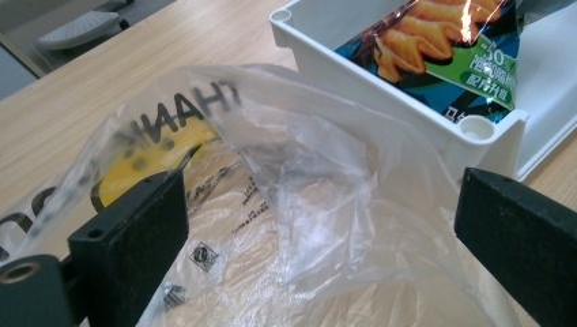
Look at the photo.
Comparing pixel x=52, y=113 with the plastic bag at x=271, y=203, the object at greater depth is pixel x=52, y=113.
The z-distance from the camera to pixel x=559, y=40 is 27.6 centimetres.
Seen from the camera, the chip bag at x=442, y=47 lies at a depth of 19.3 centimetres.
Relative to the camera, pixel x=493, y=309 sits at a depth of 17.0 centimetres.
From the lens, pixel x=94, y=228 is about 6.2 centimetres away.
